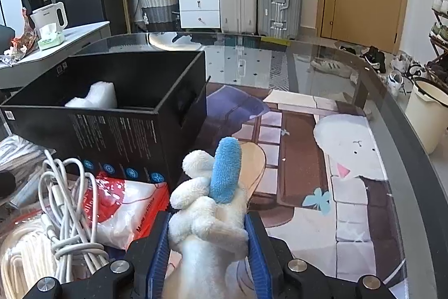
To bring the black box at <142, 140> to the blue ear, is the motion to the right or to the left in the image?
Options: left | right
right
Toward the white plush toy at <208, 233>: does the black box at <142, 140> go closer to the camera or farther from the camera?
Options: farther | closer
closer
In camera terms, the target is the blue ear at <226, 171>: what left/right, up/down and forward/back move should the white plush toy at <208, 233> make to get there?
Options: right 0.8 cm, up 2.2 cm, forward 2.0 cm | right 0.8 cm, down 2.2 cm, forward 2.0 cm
right 0.8 cm, up 2.2 cm, forward 2.0 cm
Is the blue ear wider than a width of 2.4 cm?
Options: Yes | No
No
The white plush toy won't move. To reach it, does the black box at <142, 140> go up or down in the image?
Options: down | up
down
